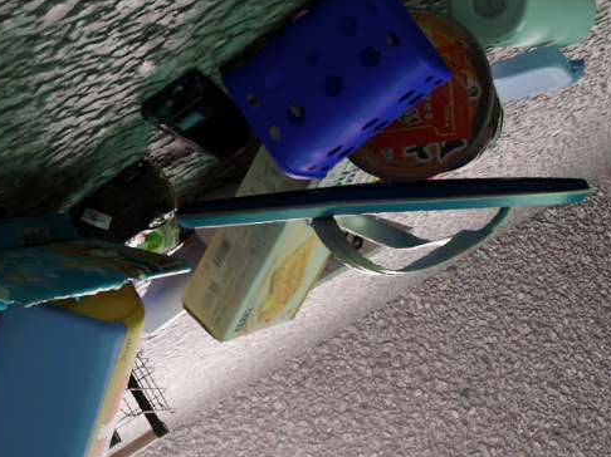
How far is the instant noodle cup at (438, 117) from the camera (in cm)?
86.3
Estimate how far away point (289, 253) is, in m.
0.920
